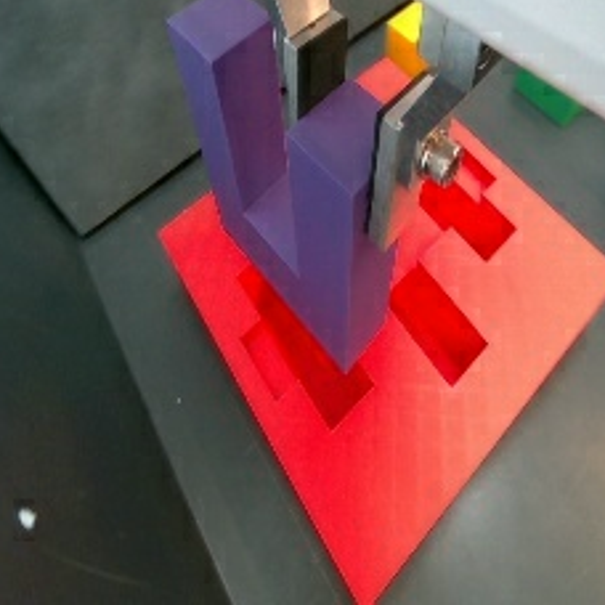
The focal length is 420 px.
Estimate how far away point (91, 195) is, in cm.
37.0
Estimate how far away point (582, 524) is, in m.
0.260
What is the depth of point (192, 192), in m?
0.393
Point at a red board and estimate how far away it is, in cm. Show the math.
Location: (492, 287)
Edge pixels: (256, 417), (584, 239)
Apparent size = √((584 − 256)² + (417 − 239)²) = 373 px
Physical size ≈ 23.8 cm
Distance from the camera = focal length × physical size ÷ apparent size = 420 × 23.8 ÷ 373 = 26.8 cm
